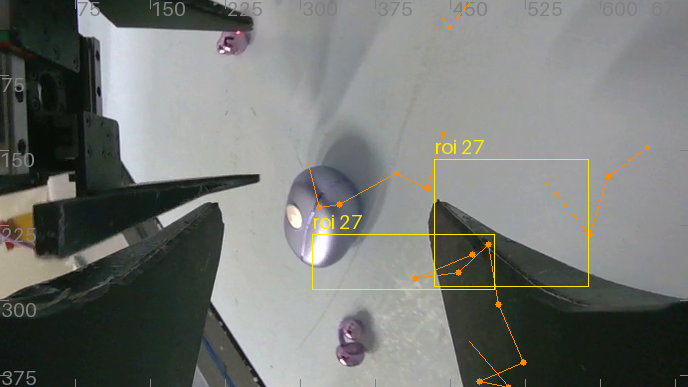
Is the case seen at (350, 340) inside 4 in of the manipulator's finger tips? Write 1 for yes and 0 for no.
0
